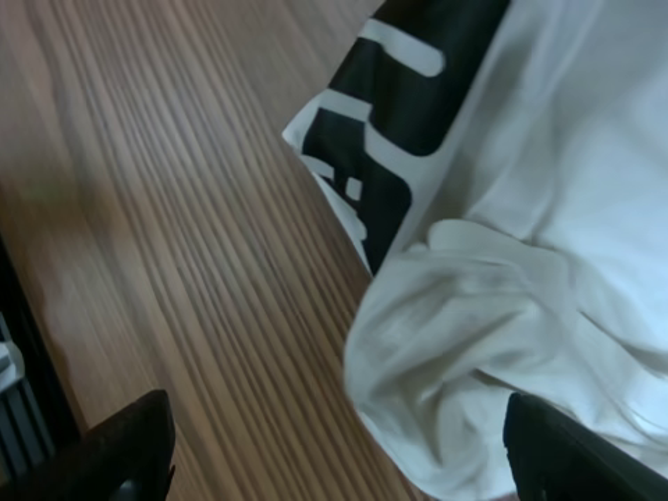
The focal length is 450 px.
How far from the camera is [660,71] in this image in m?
0.163

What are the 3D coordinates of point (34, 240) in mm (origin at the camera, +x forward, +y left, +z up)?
(321, 210, 7)

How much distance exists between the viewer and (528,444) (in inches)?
3.31

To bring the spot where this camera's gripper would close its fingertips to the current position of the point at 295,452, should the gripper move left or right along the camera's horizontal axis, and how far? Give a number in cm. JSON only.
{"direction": "left", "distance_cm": 2.3}

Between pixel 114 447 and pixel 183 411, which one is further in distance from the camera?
pixel 183 411

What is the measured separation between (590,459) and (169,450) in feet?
0.258

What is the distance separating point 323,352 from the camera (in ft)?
0.765

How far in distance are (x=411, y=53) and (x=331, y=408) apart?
17.4 cm

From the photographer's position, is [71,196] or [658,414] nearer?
[658,414]

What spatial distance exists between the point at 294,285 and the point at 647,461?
0.563ft

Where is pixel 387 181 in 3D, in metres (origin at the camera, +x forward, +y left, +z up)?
(0.144, -0.017, 0.022)

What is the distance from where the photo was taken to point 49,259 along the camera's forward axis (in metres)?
0.316

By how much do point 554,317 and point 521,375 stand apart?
27mm

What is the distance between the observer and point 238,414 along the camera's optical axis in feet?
0.839

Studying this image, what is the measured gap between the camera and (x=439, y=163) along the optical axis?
0.139 m

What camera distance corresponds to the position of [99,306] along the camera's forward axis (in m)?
0.297

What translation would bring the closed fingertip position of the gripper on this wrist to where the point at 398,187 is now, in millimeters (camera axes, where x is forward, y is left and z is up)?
(48, -18, 55)

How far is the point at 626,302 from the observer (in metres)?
0.173

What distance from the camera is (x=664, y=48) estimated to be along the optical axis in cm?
16.2

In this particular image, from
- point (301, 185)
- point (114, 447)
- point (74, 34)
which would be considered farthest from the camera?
point (74, 34)

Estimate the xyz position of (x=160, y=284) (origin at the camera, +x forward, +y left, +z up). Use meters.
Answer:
(0.276, 0.104, -0.021)

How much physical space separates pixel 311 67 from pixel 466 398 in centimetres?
17.5

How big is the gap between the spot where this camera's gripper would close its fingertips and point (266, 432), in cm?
17.2

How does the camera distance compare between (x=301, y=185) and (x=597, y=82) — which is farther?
(x=301, y=185)

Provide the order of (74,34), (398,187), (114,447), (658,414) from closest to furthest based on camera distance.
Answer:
(114,447) < (398,187) < (658,414) < (74,34)

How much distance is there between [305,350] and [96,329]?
0.502 feet

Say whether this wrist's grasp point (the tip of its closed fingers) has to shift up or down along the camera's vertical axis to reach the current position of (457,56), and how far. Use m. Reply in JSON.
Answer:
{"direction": "up", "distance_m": 0.089}
